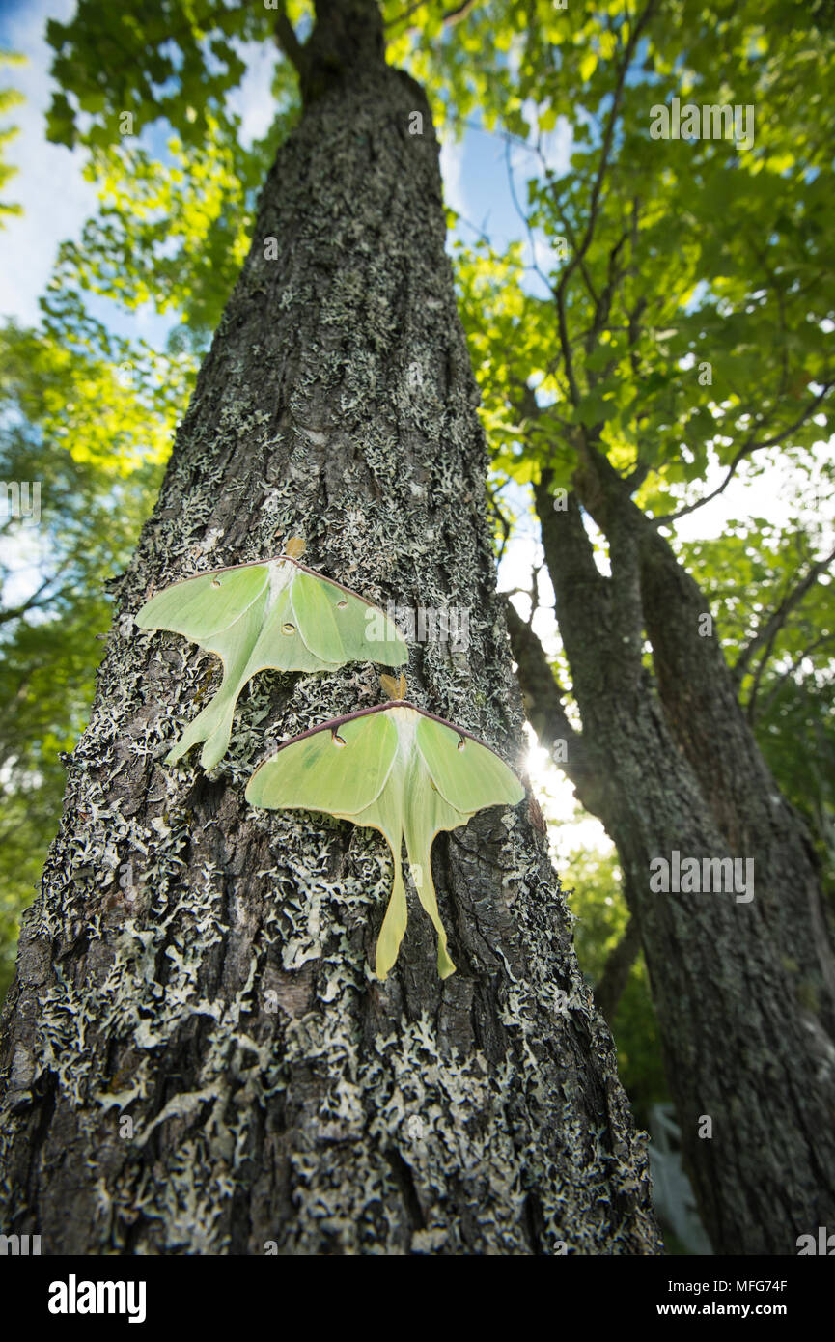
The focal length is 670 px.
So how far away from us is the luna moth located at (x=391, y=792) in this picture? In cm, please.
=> The depth is 21.5 cm.
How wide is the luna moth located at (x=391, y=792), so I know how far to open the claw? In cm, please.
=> About 8.8 cm, judging by the image.
